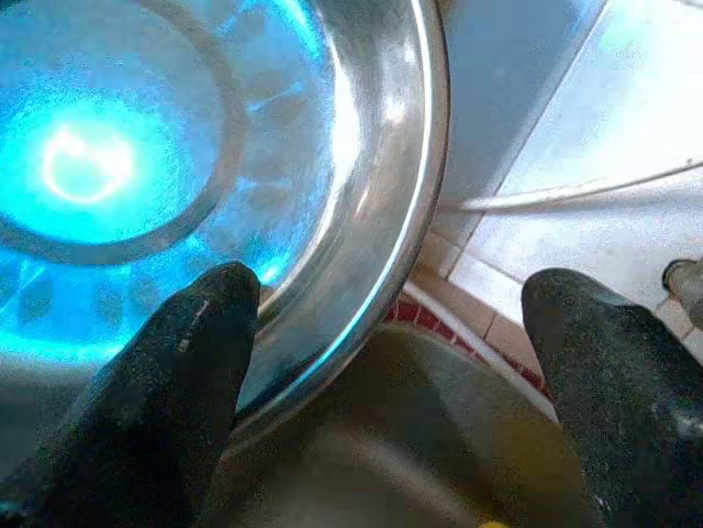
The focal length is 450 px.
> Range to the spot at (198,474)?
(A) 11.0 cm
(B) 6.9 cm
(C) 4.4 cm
B
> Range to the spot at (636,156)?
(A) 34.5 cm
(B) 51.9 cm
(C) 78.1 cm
A
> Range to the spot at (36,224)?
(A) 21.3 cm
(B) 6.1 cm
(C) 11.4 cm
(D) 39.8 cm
C
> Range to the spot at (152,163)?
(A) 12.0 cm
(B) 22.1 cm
A
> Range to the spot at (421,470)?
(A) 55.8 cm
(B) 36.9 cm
B
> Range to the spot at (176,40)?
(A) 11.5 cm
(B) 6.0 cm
A
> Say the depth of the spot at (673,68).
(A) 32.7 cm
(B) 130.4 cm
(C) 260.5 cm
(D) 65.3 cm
A
